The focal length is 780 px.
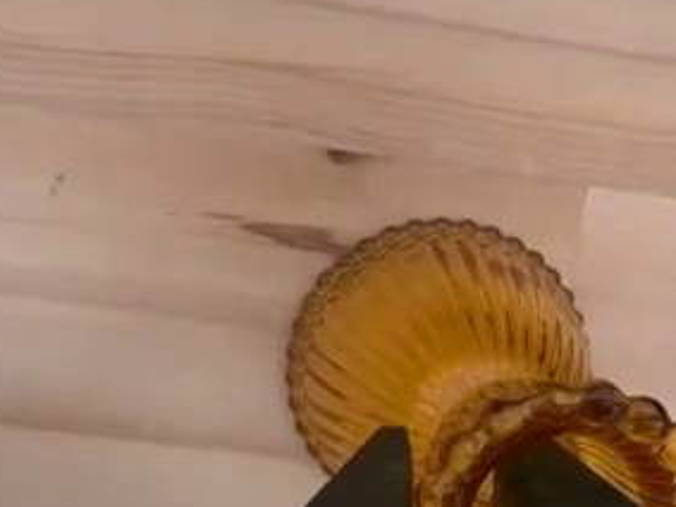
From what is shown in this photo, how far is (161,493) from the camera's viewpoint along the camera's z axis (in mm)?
179

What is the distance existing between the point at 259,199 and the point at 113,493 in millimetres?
76

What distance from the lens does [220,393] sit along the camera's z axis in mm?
178

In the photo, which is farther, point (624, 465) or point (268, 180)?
point (268, 180)

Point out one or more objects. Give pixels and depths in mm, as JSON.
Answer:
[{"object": "amber holder", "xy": [445, 357], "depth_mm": 131}]

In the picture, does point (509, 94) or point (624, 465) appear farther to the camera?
point (509, 94)

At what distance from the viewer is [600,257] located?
17.9 cm

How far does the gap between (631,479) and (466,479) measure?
2.5 centimetres

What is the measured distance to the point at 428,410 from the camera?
0.409 feet

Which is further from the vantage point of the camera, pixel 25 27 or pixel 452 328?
pixel 25 27

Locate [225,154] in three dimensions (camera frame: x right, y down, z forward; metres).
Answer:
(-0.024, -0.021, 0.174)

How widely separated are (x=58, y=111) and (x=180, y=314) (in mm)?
50

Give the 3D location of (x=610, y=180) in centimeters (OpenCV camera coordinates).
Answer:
(6.3, -1.7, 17.8)

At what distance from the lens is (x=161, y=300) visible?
176mm

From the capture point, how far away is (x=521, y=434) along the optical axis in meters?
0.095

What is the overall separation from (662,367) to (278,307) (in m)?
0.094

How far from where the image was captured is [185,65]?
172 mm

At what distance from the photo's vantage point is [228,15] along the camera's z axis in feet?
0.564
